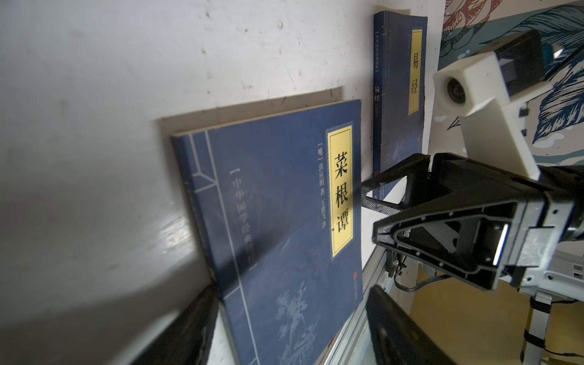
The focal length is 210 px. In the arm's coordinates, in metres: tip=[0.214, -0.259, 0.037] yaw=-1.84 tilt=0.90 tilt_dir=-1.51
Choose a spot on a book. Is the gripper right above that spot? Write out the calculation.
Book: at (270, 172)
Going straight down, the gripper lands at: (260, 277)
Gap right in the picture ≈ 0.008 m
Gap up in the picture ≈ 0.051 m
Picture right, in the arm's axes = (cos(yaw), sin(yaw)) = (cos(-1.84), sin(-1.84)) = (-0.266, -0.964)
Picture up, in the arm's axes = (-sin(yaw), cos(yaw)) = (0.964, -0.266)
Move = gap right × picture right + gap up × picture up = 0.008 × (-0.266, -0.964) + 0.051 × (0.964, -0.266) = (0.047, -0.021) m
Goal = tip + move = (0.214, -0.259) + (0.047, -0.021) = (0.261, -0.280) m
Distance to move = √(0.047² + (-0.021)²) = 0.051 m
Lined up (within 0.02 m)? 0.051 ≥ 0.02, so no
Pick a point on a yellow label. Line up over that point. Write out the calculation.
Yellow label: at (341, 136)
Going straight down, the gripper lands at: (260, 277)
Gap right in the picture ≈ 0.072 m
Gap up in the picture ≈ 0.067 m
Picture right, in the arm's axes = (cos(yaw), sin(yaw)) = (cos(-1.84), sin(-1.84)) = (-0.266, -0.964)
Picture up, in the arm's axes = (-sin(yaw), cos(yaw)) = (0.964, -0.266)
Move = gap right × picture right + gap up × picture up = 0.072 × (-0.266, -0.964) + 0.067 × (0.964, -0.266) = (0.045, -0.087) m
Goal = tip + move = (0.214, -0.259) + (0.045, -0.087) = (0.259, -0.346) m
Distance to move = √(0.045² + (-0.087)²) = 0.098 m
Lined up before moving (within 0.02 m)? 0.098 ≥ 0.02, so no
